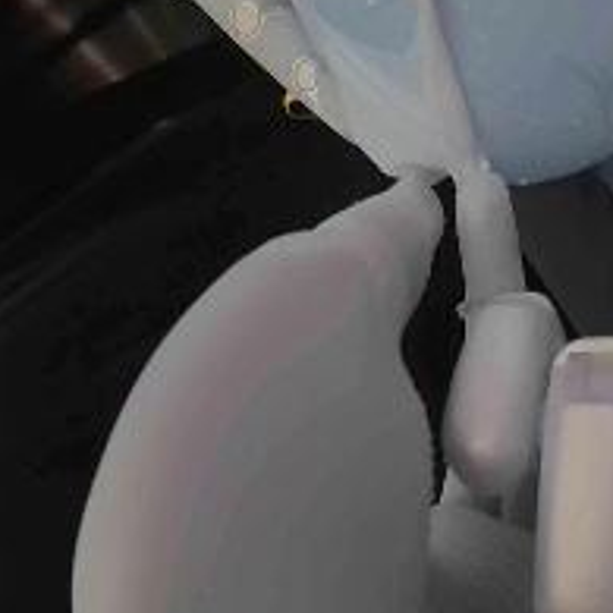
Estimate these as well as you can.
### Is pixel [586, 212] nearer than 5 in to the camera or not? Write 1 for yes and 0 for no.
0

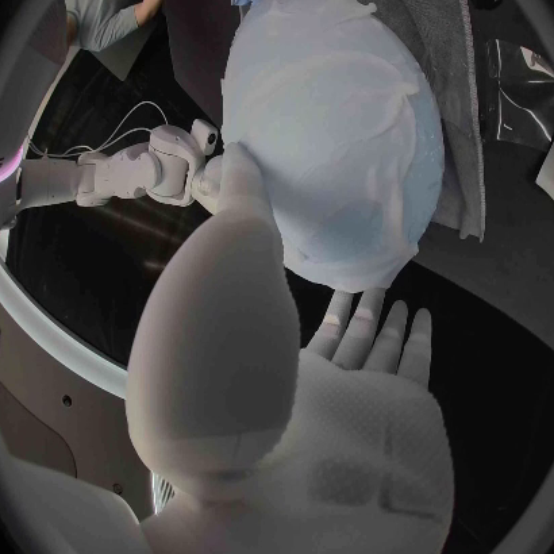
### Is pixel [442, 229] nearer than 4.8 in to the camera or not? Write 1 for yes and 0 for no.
0

